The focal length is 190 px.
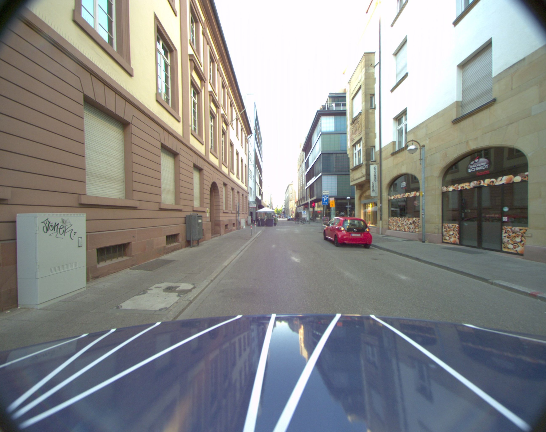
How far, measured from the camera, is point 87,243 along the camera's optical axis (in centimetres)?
412

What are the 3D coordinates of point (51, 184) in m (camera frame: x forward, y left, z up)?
(3.51, 4.08, 0.61)

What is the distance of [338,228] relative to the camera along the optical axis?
9.11m

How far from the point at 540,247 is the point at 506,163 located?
5410 millimetres

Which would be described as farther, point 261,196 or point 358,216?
point 261,196

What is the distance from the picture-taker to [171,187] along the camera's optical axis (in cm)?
795

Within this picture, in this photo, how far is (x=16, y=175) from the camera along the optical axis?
305 centimetres

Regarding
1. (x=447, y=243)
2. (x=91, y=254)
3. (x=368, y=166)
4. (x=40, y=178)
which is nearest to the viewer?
(x=40, y=178)

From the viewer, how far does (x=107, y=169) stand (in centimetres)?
498

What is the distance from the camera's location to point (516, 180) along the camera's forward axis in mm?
5870

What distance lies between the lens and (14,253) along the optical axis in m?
2.88

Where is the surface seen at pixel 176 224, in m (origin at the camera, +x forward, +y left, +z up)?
(7.92, 4.01, -0.28)

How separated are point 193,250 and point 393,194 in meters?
12.5

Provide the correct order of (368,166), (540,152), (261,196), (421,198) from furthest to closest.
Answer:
(261,196) → (368,166) → (421,198) → (540,152)

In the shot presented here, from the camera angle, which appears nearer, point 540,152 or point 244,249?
point 540,152

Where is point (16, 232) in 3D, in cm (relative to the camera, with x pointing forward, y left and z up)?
(288, 386, -22)

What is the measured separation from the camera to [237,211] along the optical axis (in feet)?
65.1

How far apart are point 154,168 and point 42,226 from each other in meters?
3.88

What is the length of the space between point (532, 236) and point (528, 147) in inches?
98.2

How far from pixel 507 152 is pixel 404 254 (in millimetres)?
4398

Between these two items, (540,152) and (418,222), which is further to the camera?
(418,222)

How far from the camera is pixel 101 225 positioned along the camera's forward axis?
4.53 m

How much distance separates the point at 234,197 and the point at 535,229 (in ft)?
58.0
